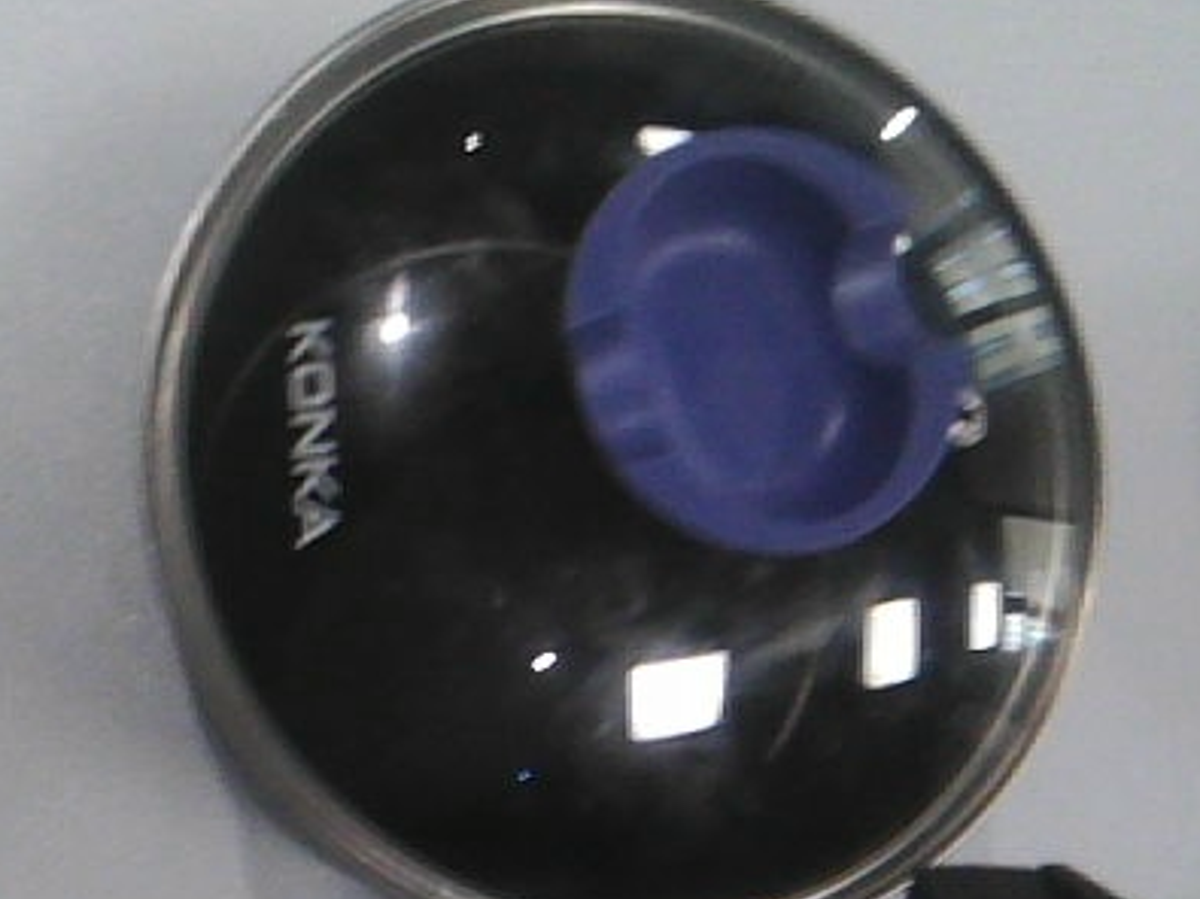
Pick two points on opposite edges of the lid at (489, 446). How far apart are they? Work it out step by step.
Real span ≈ 15.9 cm
Opposite edges: (155, 400), (1091, 530)
Span in pixels = sqrt((1091 - 155)^2 + (530 - 400)^2) = 945 px
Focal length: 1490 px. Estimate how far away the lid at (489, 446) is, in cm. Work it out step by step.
Depth = focal length * real span / span in pixels = 1490 * 15.9 / 945 = 25.1 cm
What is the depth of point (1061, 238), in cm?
38.4
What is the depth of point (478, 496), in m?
0.233
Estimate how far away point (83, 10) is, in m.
0.337
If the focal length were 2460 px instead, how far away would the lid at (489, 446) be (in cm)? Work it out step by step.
Depth = focal length * real span / span in pixels = 2460 * 15.9 / 945 = 41.4 cm
